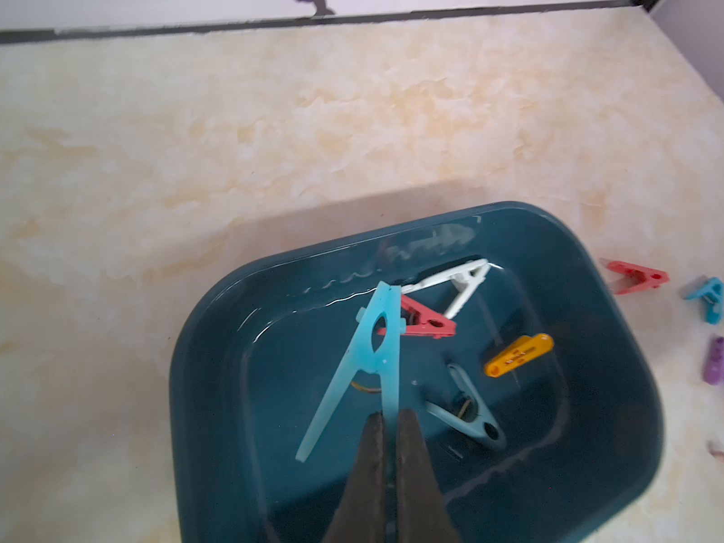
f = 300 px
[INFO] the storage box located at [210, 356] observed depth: 164 millimetres
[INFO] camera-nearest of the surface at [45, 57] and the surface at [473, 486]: The surface at [473, 486]
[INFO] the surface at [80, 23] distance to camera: 276 millimetres
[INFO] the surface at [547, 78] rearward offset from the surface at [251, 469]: 165 millimetres
